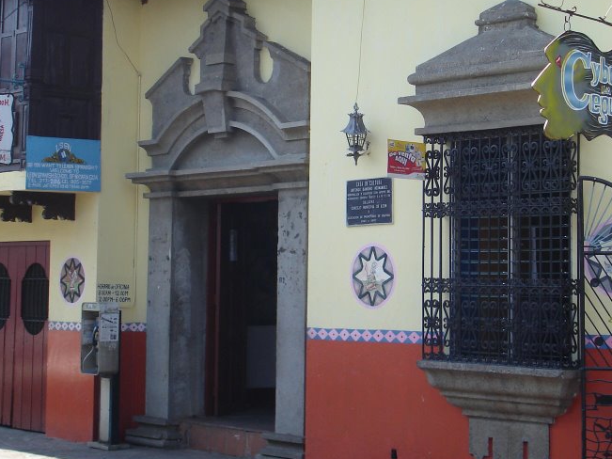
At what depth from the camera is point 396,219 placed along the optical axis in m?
9.78

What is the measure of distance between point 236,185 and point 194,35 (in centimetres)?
189

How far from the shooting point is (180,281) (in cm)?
1252

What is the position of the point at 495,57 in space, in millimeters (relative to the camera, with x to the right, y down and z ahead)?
(1522, -1374, 8795)

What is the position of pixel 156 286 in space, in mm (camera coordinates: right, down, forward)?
(-1688, 640, 12631)

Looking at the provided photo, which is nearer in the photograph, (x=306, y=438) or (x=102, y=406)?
(x=306, y=438)

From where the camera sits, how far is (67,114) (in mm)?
12602

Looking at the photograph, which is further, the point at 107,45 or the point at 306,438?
the point at 107,45

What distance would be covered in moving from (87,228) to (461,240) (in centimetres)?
523

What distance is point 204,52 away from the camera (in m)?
12.1

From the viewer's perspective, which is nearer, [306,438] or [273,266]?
[306,438]

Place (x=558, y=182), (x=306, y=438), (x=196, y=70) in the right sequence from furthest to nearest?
(x=196, y=70)
(x=306, y=438)
(x=558, y=182)

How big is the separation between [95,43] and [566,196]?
256 inches

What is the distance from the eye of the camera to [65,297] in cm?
1311

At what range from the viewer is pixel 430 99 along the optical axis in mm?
9114

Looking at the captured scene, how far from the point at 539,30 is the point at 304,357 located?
406cm

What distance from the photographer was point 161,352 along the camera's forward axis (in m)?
12.5

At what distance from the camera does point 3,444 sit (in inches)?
506

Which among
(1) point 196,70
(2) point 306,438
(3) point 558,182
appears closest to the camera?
(3) point 558,182

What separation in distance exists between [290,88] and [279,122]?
387mm

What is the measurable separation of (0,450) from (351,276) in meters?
4.87

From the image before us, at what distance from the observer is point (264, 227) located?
13197mm

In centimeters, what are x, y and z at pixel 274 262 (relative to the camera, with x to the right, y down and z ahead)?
(-37, 40, 1338)
